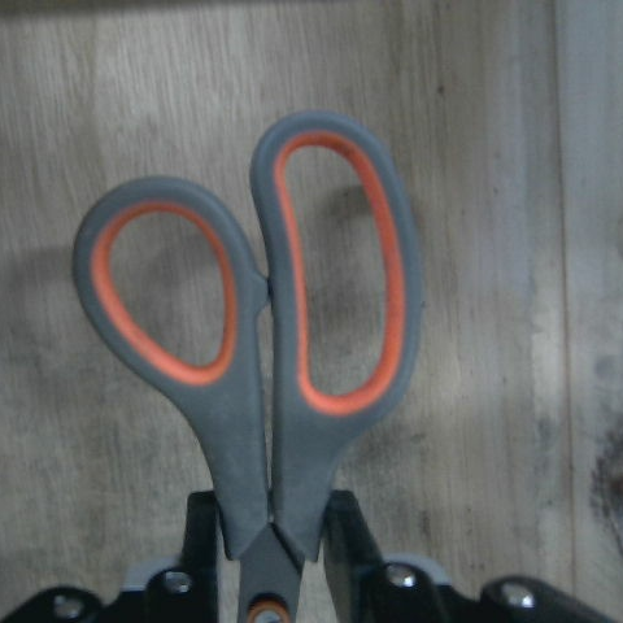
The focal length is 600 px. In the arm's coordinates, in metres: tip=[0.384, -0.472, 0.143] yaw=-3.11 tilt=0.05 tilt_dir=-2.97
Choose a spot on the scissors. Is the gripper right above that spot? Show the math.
Scissors: pixel (270, 525)
Spot straight below the gripper: (271, 531)
Gap right in the picture ≈ -0.002 m
Gap up in the picture ≈ 0.011 m
Picture right, in the arm's axes = (cos(yaw), sin(yaw)) = (cos(-3.11), sin(-3.11)) = (-1.000, -0.032)
Picture up, in the arm's axes = (-sin(yaw), cos(yaw)) = (0.032, -1.000)
Move = gap right · picture right + gap up · picture up = -0.002 · (-1.000, -0.032) + 0.011 · (0.032, -1.000) = (0.002, -0.011) m
Target = tip + move = (0.384, -0.472) + (0.002, -0.011) = (0.386, -0.483) m
Length of the move = √(0.002² + (-0.011)²) = 0.011 m
Lined up (within 0.02 m)? 0.011 < 0.02, so yes
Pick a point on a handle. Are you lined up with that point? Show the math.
Handle: pixel (317, 422)
Spot straight below the gripper: (271, 531)
Gap right in the picture ≈ 0.008 m
Gap up in the picture ≈ 0.036 m
Picture right, in the arm's axes = (cos(yaw), sin(yaw)) = (cos(-3.11), sin(-3.11)) = (-1.000, -0.032)
Picture up, in the arm's axes = (-sin(yaw), cos(yaw)) = (0.032, -1.000)
Move = gap right · picture right + gap up · picture up = 0.008 · (-1.000, -0.032) + 0.036 · (0.032, -1.000) = (-0.007, -0.036) m
Target = tip + move = (0.384, -0.472) + (-0.007, -0.036) = (0.377, -0.508) m
Length of the move = √((-0.007)² + (-0.036)²) = 0.037 m
Lined up (within 0.02 m)? 0.037 ≥ 0.02, so no
